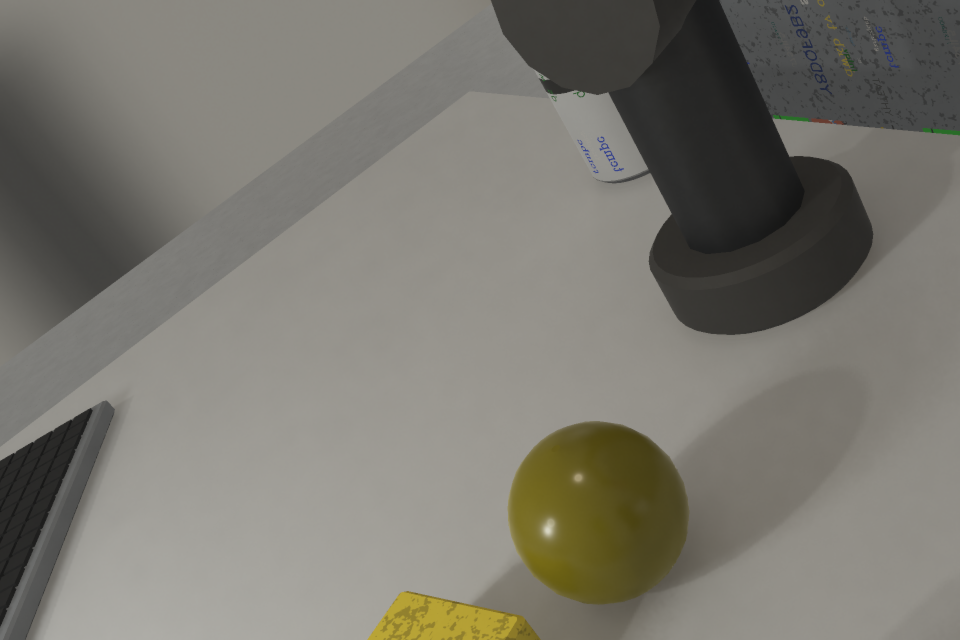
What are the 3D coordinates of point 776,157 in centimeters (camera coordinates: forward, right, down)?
(46.8, 13.2, -7.2)

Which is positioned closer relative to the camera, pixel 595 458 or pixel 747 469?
pixel 595 458

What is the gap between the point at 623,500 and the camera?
0.359 meters

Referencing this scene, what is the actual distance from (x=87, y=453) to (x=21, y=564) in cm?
12.4

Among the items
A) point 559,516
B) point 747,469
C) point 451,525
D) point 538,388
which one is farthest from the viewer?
point 538,388

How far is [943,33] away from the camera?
0.856 metres

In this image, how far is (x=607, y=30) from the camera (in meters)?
0.418

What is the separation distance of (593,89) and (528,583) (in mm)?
207

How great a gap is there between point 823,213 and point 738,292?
5.1 cm

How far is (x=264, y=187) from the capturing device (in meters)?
4.522

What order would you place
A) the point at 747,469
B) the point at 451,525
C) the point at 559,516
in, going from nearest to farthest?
1. the point at 559,516
2. the point at 747,469
3. the point at 451,525

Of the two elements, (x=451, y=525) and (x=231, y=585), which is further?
(x=231, y=585)

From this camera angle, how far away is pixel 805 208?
47.8 centimetres

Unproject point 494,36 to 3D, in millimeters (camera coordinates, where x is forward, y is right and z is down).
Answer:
(4509, 62, -1214)

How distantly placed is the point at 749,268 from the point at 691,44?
101mm

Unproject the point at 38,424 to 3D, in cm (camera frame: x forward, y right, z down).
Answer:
(92.1, -38.6, 9.1)

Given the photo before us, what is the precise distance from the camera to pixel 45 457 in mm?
795

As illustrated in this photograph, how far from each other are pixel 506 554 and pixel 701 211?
0.175 metres

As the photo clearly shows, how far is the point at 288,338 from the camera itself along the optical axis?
77.6cm

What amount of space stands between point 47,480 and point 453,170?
0.395 metres

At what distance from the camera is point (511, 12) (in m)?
0.439

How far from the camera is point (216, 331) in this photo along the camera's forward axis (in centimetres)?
87.1

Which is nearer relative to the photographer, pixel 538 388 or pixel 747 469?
pixel 747 469
